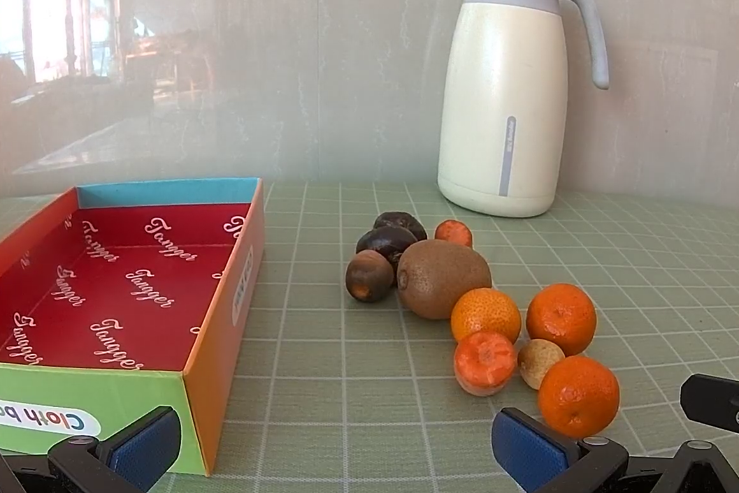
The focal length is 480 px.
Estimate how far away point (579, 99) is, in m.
0.496
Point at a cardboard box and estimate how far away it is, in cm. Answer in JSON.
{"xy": [109, 309], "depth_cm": 28.8}
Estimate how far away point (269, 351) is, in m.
0.260
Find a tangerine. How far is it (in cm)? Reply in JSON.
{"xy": [559, 314], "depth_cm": 23.9}
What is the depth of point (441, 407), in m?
0.222
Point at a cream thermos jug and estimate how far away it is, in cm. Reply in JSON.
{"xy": [506, 84], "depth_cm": 38.1}
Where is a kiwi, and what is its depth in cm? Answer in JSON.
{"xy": [439, 272], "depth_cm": 26.6}
